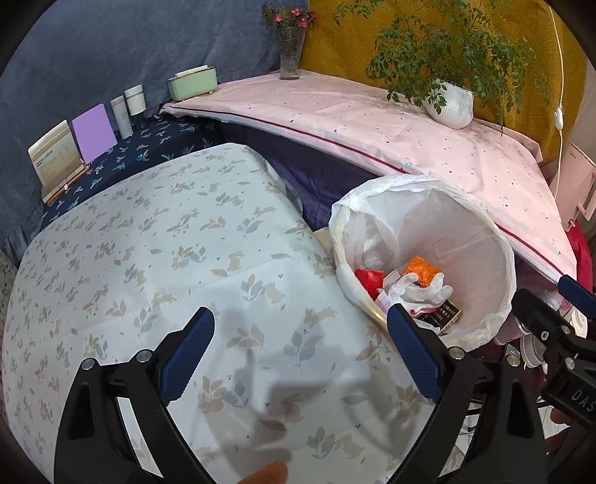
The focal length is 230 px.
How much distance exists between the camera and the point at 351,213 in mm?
268

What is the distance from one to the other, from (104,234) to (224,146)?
0.988 ft

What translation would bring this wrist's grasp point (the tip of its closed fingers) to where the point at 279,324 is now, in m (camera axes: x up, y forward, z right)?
(-0.037, 0.060, -0.016)

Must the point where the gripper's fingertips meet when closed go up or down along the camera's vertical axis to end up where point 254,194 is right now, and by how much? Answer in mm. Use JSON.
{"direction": "up", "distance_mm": 101}

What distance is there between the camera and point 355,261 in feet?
1.19

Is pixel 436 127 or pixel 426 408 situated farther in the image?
pixel 436 127

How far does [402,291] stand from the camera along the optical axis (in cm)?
31.9

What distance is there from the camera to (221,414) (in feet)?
0.45

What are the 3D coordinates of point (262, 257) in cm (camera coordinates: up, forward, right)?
(-1.7, 23.8, -3.9)

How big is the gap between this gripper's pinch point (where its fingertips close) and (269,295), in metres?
0.09

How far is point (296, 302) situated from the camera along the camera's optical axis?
0.669 ft

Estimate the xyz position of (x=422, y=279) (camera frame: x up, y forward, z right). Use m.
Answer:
(-0.062, 0.339, 0.206)

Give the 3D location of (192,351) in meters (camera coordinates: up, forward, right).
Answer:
(-0.047, 0.083, -0.046)

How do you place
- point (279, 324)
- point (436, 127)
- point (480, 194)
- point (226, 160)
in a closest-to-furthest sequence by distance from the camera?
point (279, 324) < point (480, 194) < point (226, 160) < point (436, 127)

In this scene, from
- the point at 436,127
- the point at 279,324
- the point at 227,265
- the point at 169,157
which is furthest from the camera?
the point at 169,157

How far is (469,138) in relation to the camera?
466 mm

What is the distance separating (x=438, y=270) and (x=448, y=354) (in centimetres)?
35.3

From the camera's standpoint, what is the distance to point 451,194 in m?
0.28

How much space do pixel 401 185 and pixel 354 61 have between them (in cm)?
89.7

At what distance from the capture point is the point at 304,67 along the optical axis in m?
0.96

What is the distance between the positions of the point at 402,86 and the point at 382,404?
2.245 feet

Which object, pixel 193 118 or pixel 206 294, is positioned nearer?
pixel 206 294

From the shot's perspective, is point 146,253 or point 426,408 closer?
point 426,408

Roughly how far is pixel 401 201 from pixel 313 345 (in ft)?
0.82

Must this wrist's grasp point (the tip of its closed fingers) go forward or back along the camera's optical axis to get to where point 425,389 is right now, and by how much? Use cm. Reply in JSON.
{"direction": "back", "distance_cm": 6.7}

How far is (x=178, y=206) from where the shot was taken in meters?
0.30

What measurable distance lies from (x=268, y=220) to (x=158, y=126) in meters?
0.81
